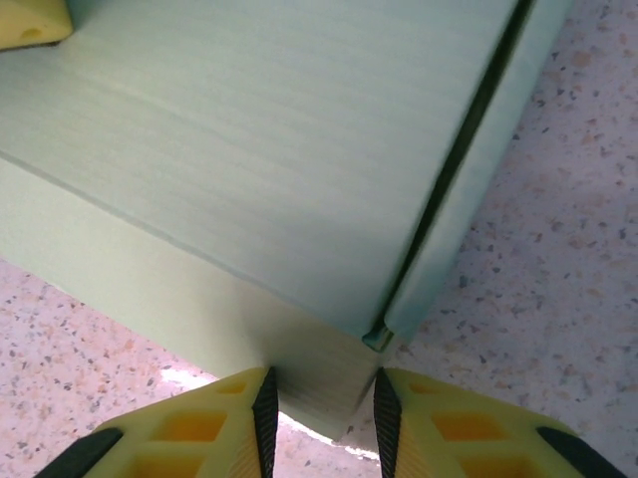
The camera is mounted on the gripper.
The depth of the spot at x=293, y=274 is 0.077 metres.
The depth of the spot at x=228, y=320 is 0.090 metres.
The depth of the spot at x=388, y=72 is 0.074 metres.
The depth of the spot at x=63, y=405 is 0.135 metres.
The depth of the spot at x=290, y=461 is 0.115 metres.
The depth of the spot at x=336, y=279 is 0.075 metres.
